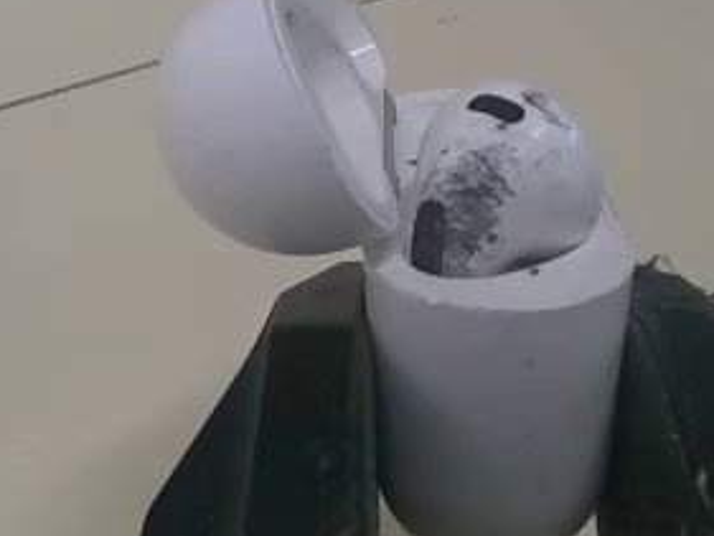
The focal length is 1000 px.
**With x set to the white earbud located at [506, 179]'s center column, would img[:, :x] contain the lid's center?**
yes

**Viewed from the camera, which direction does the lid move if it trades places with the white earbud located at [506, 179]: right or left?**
right

